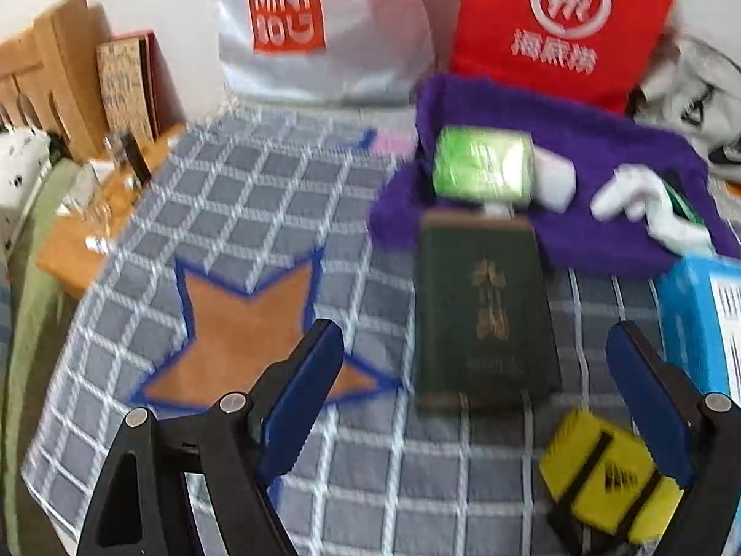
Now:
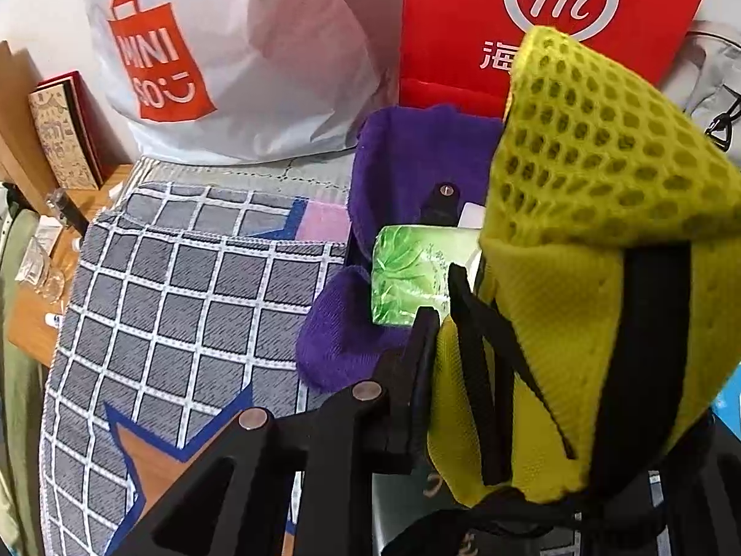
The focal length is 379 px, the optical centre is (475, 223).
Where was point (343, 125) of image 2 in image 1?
[409, 83]
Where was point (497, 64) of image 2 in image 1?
[523, 46]
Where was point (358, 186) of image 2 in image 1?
[422, 117]
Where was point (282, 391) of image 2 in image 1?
[351, 250]
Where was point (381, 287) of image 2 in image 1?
[443, 165]
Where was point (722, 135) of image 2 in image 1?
[696, 115]
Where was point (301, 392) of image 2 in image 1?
[368, 249]
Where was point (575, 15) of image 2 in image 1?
[580, 17]
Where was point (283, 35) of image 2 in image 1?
[384, 5]
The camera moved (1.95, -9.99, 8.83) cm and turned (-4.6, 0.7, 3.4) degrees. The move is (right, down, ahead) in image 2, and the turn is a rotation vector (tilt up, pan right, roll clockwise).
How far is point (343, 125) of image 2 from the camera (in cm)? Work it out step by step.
Same point in image 1: (409, 83)
Lens distortion: too large to triangulate
Depth ~ 28.8 cm
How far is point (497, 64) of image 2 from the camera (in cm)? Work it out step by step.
Same point in image 1: (523, 46)
Lens distortion: too large to triangulate
Depth ~ 28.5 cm
